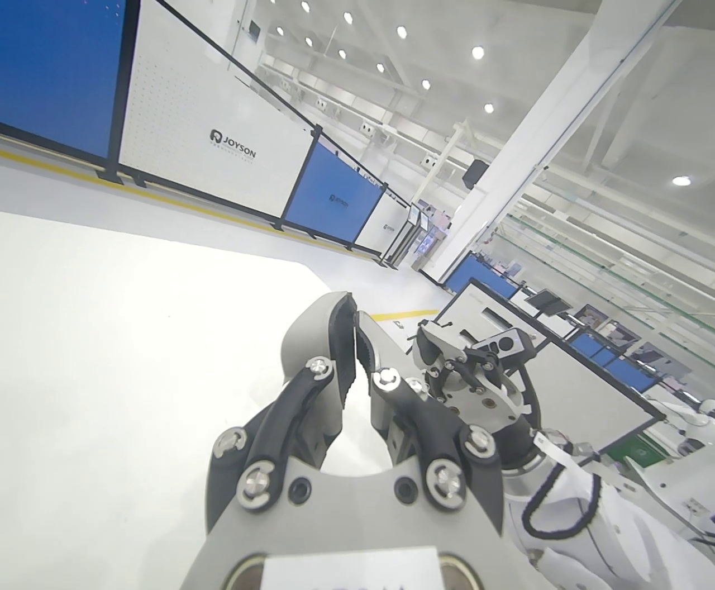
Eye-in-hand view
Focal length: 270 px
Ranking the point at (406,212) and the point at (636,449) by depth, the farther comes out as the point at (406,212).
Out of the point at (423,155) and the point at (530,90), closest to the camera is the point at (530,90).
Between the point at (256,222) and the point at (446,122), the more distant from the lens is the point at (446,122).
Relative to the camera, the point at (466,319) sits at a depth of 0.93 metres.
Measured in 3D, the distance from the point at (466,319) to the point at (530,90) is 4.53 metres.
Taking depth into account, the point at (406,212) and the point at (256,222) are 2.17 metres apart.
